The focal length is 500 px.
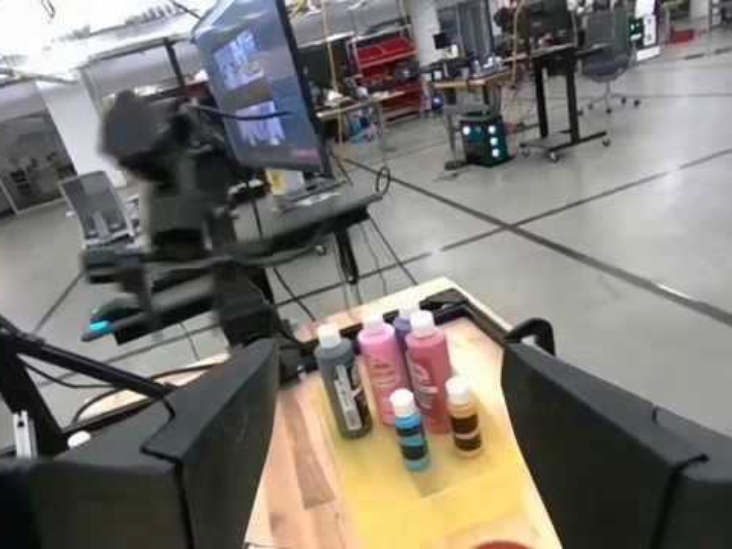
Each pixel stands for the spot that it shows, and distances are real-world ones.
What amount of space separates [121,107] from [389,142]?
6.177 metres

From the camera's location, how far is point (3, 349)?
2.262 ft

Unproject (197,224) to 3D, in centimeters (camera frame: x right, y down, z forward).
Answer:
(-16.9, -5.0, 49.1)

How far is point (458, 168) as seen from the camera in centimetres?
534.6

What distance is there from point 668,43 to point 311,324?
23.010ft

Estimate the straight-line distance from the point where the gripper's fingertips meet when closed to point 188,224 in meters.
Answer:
0.425

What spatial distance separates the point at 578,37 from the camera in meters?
4.661

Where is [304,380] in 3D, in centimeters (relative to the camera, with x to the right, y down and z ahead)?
(-10.5, 17.9, 83.3)

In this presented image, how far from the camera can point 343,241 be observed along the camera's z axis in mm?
1604

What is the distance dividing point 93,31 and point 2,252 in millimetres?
2430

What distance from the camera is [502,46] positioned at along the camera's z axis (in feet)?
17.064

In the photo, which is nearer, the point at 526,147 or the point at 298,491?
the point at 298,491

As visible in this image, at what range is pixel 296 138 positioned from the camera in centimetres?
111.0

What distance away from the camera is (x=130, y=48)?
4.807 metres

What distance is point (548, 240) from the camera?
327.4cm

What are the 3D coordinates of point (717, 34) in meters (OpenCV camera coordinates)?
(4.230, -2.895, 6.135)

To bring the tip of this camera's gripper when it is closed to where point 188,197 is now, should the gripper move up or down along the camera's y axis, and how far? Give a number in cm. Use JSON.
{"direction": "up", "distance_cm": 9.6}

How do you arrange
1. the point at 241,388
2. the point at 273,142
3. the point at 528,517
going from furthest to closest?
the point at 273,142, the point at 528,517, the point at 241,388

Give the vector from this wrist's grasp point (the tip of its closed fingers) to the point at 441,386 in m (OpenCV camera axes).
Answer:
(0.086, 0.119, 0.507)

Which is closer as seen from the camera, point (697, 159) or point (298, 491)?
point (298, 491)

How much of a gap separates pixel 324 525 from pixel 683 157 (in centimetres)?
454.8

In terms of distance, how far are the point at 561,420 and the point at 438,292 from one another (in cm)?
92.0

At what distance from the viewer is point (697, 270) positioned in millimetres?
2568

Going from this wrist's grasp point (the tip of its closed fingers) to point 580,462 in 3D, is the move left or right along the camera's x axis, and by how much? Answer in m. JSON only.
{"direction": "right", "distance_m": 0.027}

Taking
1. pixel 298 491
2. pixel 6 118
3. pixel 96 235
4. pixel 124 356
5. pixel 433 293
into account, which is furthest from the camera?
pixel 6 118

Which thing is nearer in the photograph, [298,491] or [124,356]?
[298,491]

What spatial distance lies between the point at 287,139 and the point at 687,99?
595.0 centimetres
